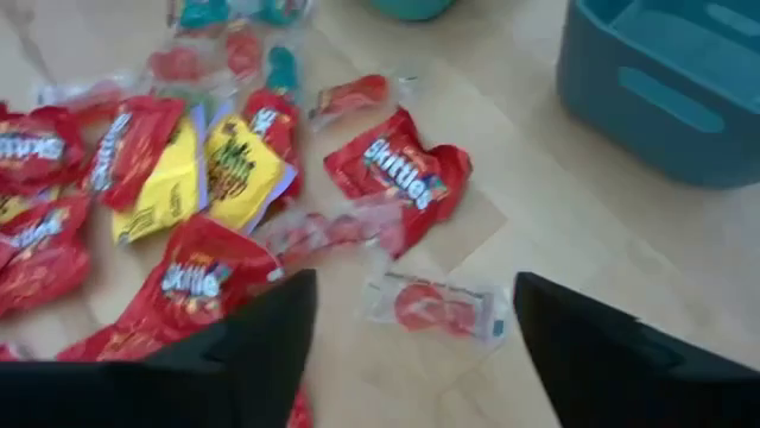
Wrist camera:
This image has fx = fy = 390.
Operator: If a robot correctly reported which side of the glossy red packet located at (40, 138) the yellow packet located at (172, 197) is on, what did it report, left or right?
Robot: Right
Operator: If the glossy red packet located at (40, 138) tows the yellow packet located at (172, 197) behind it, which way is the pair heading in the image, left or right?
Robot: Left
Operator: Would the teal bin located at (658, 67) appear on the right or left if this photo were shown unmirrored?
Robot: Right
